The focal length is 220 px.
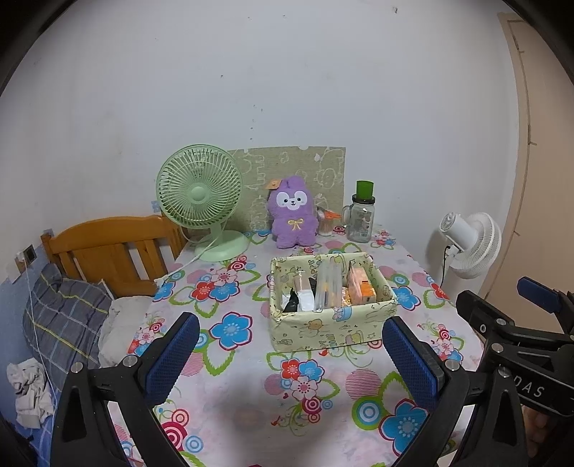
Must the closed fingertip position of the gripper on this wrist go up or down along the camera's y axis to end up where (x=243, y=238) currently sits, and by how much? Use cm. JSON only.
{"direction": "up", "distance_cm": 7.5}

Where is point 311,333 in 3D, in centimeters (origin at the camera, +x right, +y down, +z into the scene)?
(3.3, 12.1, 31.1)

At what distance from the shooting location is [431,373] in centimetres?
6.2

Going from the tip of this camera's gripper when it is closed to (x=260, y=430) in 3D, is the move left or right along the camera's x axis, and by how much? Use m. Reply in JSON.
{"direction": "left", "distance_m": 0.038}

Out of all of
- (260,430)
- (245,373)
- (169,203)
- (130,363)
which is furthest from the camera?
(169,203)

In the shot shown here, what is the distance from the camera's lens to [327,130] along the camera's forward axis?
62.0 cm

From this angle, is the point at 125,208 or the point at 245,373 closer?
the point at 245,373

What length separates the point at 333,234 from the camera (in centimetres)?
72.4

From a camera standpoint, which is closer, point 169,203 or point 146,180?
point 169,203

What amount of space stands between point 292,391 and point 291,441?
0.083 meters

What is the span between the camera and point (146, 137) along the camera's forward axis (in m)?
0.556

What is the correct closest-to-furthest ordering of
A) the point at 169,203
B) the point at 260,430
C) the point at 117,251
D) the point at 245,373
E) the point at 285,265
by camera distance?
the point at 260,430 → the point at 245,373 → the point at 285,265 → the point at 169,203 → the point at 117,251

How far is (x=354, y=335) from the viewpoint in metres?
0.327

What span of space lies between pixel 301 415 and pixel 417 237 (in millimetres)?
851

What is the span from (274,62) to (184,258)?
669mm

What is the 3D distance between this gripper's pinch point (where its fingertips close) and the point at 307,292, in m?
0.227

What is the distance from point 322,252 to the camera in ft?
2.061

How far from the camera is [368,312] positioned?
11.81 inches

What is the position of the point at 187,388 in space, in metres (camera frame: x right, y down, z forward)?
(-0.163, 0.218, 0.275)

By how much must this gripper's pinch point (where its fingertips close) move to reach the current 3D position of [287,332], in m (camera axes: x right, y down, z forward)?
(-0.003, 0.083, 0.175)

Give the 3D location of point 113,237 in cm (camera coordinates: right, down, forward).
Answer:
(-69.7, -5.6, 67.2)

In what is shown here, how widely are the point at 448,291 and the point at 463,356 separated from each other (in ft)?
3.345

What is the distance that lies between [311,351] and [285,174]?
53.9 centimetres

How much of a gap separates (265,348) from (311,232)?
1.260ft

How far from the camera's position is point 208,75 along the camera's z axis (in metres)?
0.488

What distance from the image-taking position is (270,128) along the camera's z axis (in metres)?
0.603

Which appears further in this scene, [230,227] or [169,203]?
[230,227]
